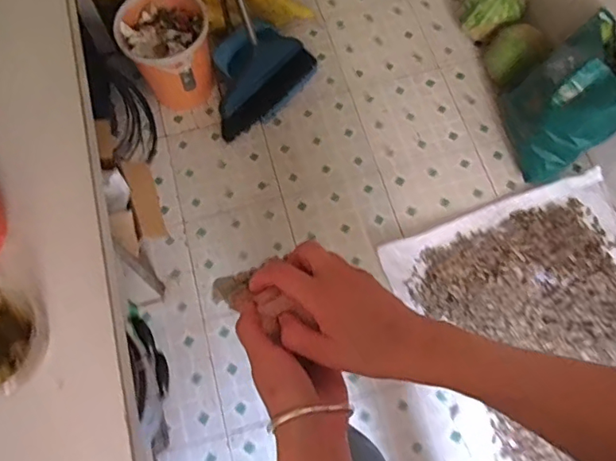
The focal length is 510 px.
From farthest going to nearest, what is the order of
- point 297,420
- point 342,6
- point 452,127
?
1. point 342,6
2. point 452,127
3. point 297,420

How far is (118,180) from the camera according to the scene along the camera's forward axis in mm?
1081

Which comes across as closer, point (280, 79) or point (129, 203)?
point (129, 203)

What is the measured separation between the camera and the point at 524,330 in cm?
137.7

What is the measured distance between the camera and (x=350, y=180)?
5.077ft

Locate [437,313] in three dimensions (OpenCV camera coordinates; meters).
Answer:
(0.349, 0.225, 1.397)

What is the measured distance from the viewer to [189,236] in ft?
4.881

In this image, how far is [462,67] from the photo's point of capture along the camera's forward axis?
1695 millimetres

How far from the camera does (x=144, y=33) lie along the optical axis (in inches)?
57.52

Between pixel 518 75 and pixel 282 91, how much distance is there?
738 millimetres

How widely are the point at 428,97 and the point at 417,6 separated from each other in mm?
385

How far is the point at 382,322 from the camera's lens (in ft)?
1.216

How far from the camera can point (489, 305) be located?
140.2 centimetres

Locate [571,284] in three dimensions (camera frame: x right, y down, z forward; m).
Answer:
(0.714, 0.149, 1.423)

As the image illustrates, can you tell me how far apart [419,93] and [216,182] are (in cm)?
70.7

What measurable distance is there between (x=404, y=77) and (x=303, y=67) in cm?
33.3

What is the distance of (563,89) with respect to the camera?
4.334ft

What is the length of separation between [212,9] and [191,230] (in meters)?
0.658

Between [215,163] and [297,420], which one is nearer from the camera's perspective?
[297,420]

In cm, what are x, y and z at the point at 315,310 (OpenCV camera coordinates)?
(0.6, 6.0, 38.8)

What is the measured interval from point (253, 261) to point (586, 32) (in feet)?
3.411

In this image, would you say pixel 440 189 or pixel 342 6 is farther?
pixel 342 6

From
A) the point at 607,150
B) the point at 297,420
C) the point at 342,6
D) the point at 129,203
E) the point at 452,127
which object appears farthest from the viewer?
the point at 342,6
